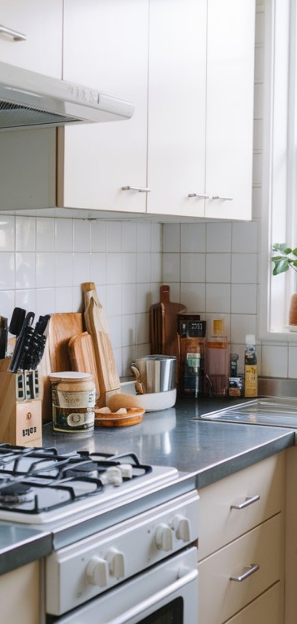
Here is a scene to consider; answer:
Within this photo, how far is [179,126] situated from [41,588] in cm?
145

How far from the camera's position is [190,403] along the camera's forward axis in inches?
115

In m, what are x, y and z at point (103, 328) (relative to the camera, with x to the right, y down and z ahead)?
(-0.13, 0.05, 2.72)

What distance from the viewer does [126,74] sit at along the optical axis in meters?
2.25

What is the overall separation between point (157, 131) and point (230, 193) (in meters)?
0.51

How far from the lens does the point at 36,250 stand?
2.50 m

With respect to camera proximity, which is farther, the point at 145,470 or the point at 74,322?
the point at 74,322

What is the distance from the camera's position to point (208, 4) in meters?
2.68

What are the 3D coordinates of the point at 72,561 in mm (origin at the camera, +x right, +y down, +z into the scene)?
(-121, 399, 1497)

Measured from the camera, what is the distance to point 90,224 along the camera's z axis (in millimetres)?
2760

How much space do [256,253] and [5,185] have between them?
1.28 m

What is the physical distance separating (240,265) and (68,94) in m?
1.54

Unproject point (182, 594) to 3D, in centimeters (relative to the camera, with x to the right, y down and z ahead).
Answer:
(7, 56, 187)

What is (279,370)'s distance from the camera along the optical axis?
10.2ft

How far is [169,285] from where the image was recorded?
3.29 metres

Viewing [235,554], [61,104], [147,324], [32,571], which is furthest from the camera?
[147,324]

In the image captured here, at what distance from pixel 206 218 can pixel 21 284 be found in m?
0.61

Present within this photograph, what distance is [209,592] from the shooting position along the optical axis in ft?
6.76

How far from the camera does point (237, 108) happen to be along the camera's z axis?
2904 mm

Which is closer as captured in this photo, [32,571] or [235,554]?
[32,571]

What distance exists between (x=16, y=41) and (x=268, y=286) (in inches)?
59.3

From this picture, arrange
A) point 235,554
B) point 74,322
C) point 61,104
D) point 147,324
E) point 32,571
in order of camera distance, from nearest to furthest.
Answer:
point 32,571 → point 61,104 → point 235,554 → point 74,322 → point 147,324

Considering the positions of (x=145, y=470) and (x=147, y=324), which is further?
(x=147, y=324)
